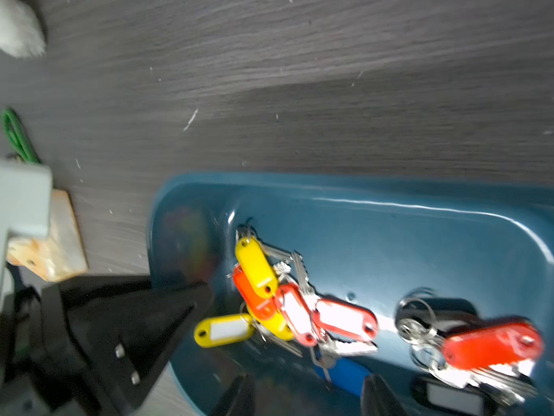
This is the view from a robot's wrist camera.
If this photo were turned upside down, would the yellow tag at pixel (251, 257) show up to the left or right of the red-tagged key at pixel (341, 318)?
right

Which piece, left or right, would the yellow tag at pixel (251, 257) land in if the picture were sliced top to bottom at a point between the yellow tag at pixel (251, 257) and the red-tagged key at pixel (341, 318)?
left

